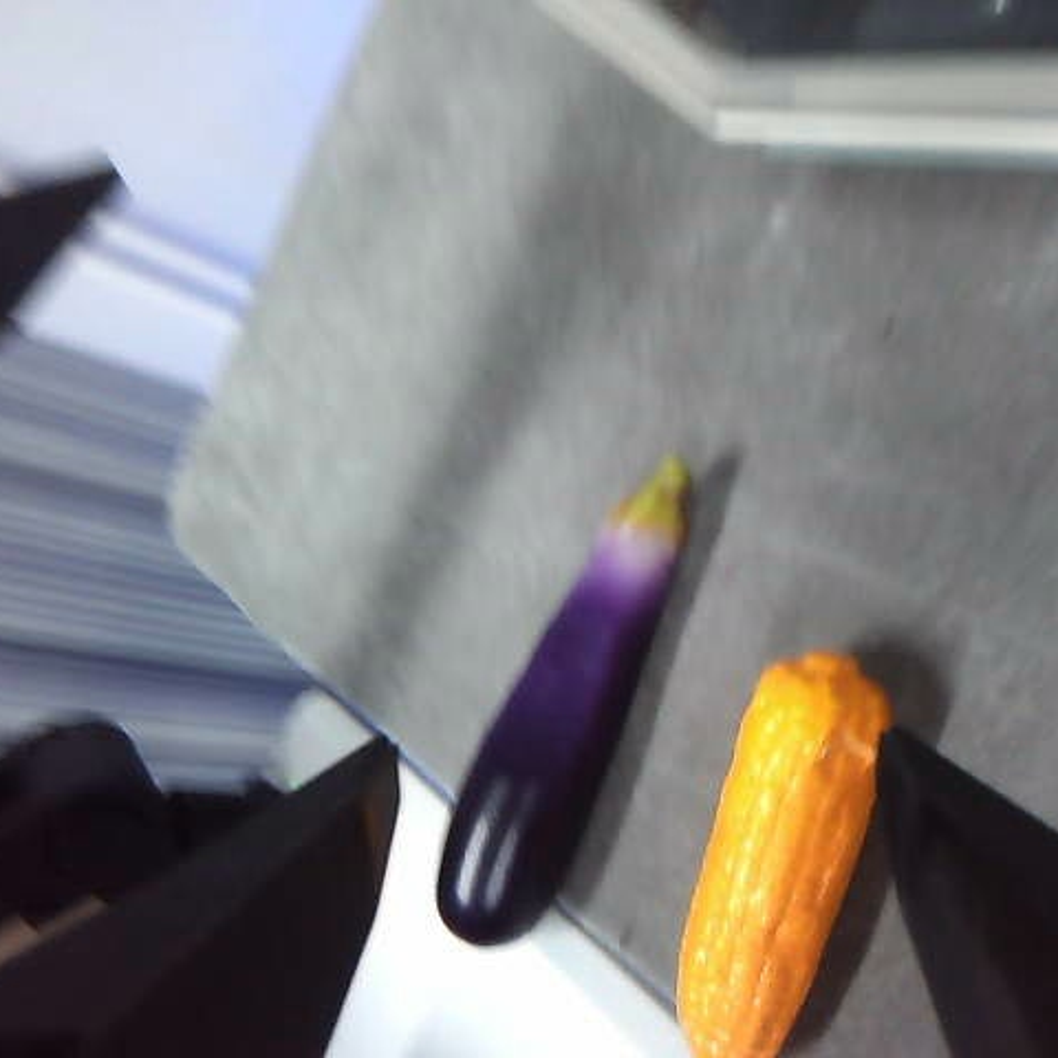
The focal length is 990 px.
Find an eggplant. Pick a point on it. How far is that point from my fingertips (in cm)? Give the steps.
Where the fingertips would meet: pixel (644, 764), depth: about 12.3 cm
Eggplant: pixel (547, 748), depth: about 37.9 cm
Forward = object depth - fingertip depth = 37.9 - 12.3 = 25.6 cm
Right of the fingertips: about -3.5 cm
Down from the fingertips: about 5.5 cm
Total distance = sqrt(forward^2 + right^2 + down^2) = sqrt(25.6^2 + (-3.5)^2 + 5.5^2) = 26.4 cm
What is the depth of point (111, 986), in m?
0.07
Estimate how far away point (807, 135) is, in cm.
36.5
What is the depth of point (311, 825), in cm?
9.7
